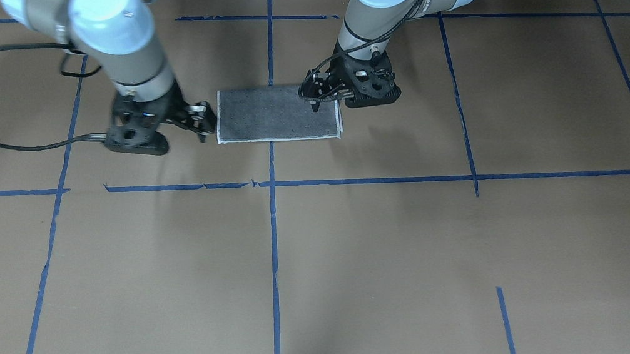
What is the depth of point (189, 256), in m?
0.774
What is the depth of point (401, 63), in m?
0.964
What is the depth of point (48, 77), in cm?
90.8
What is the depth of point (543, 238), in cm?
81.3
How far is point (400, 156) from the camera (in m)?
0.871
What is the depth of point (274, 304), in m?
0.748
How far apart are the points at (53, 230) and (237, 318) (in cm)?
36.9
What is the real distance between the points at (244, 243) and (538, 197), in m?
0.576
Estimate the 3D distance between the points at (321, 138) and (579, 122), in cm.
55.6
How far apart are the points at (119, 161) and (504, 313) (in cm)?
75.8
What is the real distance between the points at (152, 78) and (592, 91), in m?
0.929
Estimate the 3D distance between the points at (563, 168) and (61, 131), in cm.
101.5
